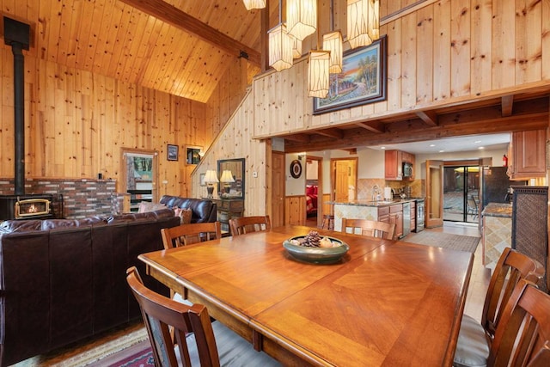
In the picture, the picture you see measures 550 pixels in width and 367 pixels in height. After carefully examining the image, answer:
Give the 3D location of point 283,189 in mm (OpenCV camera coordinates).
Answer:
(166, 123, 5332)

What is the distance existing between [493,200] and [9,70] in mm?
9733

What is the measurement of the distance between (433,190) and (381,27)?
620 cm

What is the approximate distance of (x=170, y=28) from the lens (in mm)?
5887

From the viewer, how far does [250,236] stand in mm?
2094

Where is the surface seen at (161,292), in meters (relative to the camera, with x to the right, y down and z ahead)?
(-1.06, 1.02, 2.45)

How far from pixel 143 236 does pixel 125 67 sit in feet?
18.1

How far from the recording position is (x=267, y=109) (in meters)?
4.54

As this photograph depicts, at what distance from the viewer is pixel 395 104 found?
3.07 meters

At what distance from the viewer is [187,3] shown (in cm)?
541

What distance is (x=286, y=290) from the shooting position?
1089mm

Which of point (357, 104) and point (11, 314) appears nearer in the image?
point (11, 314)

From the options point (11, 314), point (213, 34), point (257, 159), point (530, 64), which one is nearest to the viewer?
point (11, 314)

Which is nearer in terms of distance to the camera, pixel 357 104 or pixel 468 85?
pixel 468 85

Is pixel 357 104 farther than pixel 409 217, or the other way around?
pixel 409 217

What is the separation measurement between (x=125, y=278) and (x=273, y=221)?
3.20 m

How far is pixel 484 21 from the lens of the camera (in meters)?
2.53

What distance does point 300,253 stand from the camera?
142 centimetres

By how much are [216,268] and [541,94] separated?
3727 millimetres

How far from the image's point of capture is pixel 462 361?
1133mm

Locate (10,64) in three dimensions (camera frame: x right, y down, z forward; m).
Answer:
(-4.99, -2.24, 4.93)

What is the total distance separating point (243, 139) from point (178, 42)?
126 inches

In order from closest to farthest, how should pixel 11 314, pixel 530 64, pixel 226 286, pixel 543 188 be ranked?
1. pixel 226 286
2. pixel 11 314
3. pixel 530 64
4. pixel 543 188
